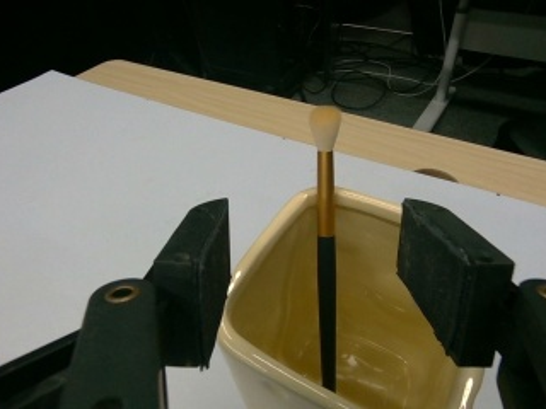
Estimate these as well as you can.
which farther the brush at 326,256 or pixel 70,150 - pixel 70,150
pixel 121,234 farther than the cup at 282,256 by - 149mm
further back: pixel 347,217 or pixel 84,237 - pixel 84,237
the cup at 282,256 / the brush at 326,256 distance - 18mm
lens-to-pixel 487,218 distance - 277mm
